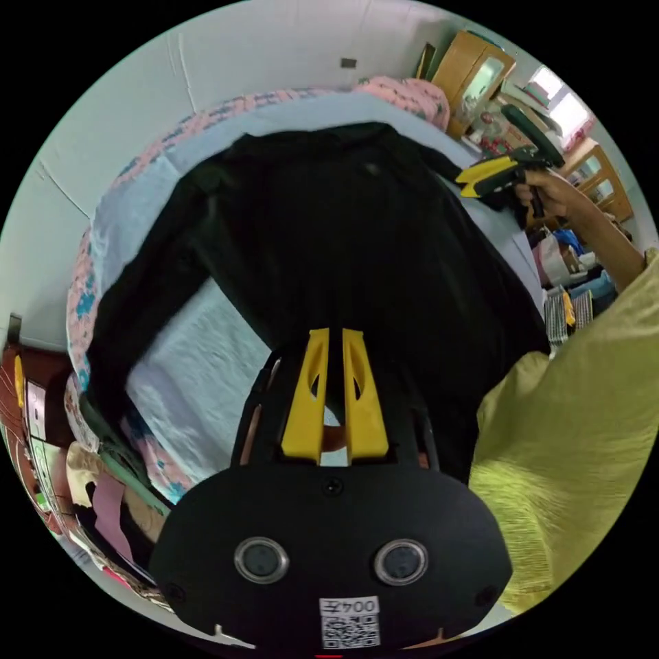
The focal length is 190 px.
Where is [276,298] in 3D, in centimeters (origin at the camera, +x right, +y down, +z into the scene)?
(-7.8, -5.1, 26.0)

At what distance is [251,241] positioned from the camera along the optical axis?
266 millimetres

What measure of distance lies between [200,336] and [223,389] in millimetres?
87

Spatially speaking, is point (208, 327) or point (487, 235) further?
point (487, 235)

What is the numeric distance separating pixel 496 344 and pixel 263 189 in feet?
1.86

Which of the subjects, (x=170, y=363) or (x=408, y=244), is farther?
(x=408, y=244)

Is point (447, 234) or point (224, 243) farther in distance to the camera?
point (447, 234)

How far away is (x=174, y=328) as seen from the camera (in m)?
0.24

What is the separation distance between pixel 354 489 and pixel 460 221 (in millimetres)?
537

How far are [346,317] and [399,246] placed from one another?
0.17 m

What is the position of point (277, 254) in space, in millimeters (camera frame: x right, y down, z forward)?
(-84, -123, 273)

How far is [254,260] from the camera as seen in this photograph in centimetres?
26.2

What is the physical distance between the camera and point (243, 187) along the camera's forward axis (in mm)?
280

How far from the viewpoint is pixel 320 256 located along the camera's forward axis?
287mm

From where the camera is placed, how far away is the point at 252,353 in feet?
0.86

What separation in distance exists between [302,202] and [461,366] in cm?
41.5

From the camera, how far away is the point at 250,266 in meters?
0.26

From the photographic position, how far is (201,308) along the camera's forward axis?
0.26m

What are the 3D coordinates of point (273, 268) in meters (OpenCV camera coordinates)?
(-0.087, -0.098, 0.268)

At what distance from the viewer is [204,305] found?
0.26 meters

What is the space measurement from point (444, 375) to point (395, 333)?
0.409 feet
